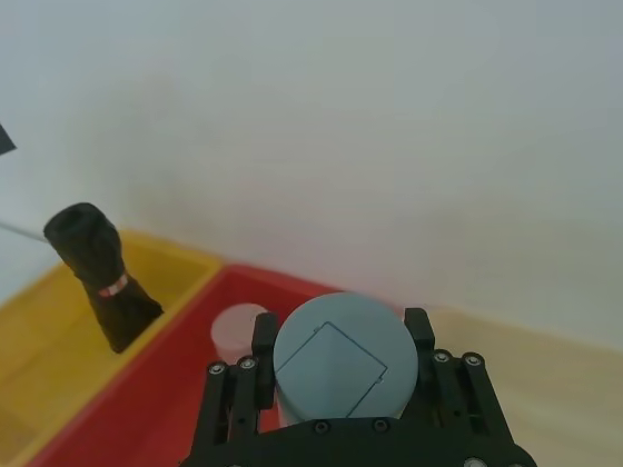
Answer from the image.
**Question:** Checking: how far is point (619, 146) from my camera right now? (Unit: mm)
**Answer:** 235 mm

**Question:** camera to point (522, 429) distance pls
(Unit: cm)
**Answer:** 34.2 cm

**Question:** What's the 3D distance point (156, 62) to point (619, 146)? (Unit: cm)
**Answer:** 33.7 cm

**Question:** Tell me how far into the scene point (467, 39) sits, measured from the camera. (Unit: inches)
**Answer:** 9.5 in

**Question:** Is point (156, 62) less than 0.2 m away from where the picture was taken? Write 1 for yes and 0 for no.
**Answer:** 0

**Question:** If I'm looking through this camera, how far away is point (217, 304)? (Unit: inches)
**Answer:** 16.9 in

